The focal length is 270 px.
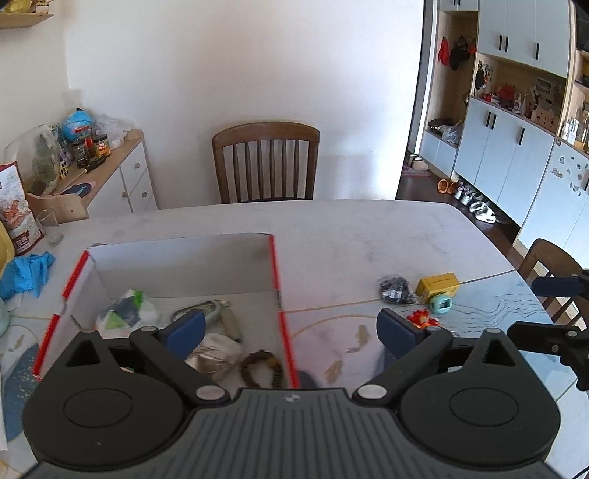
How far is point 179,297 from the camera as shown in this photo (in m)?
0.396

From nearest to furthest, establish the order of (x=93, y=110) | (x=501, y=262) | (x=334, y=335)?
(x=334, y=335) → (x=501, y=262) → (x=93, y=110)

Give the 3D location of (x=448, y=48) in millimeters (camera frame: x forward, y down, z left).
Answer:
(2027, -2108, -1682)

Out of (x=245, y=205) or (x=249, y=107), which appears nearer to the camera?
(x=245, y=205)

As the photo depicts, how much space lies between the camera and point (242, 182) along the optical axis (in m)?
1.206

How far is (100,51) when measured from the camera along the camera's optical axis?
28.47 inches

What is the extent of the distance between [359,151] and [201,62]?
848 mm

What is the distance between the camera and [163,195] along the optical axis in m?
1.231

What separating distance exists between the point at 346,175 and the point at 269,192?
41.2 centimetres

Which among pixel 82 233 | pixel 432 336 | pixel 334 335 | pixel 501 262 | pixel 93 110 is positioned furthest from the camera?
pixel 93 110

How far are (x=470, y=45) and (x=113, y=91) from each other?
314.2 cm

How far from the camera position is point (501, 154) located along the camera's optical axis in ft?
5.543

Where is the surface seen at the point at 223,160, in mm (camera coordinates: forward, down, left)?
(1077, -350, 282)

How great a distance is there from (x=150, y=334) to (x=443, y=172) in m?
3.060

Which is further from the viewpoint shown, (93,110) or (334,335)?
(93,110)

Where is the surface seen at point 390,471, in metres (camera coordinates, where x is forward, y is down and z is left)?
(0.033, 0.039, -0.017)

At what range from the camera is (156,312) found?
1.187 ft

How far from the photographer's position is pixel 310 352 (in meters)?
0.341

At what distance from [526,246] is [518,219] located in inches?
9.01

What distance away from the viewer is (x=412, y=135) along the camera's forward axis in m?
2.845

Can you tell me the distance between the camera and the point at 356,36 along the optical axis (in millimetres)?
913

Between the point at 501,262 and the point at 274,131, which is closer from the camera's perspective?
the point at 501,262

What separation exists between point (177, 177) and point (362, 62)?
1.003 meters
